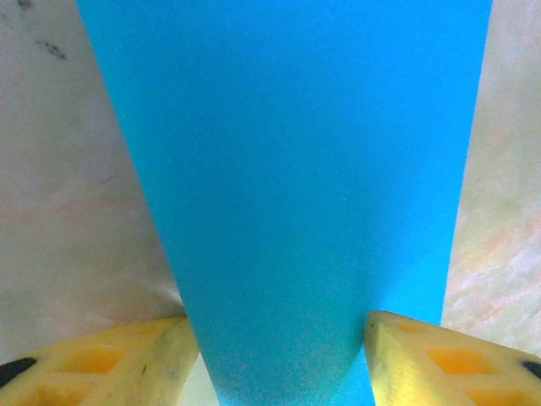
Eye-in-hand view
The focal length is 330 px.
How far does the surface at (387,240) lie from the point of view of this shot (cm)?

approximately 9.1 cm

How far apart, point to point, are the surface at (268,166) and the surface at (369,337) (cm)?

approximately 5.6 cm

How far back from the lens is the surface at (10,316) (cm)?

approximately 6.8 cm

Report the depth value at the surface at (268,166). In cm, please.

approximately 6.9 cm

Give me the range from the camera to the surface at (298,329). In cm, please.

approximately 9.1 cm

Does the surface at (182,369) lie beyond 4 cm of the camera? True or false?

true

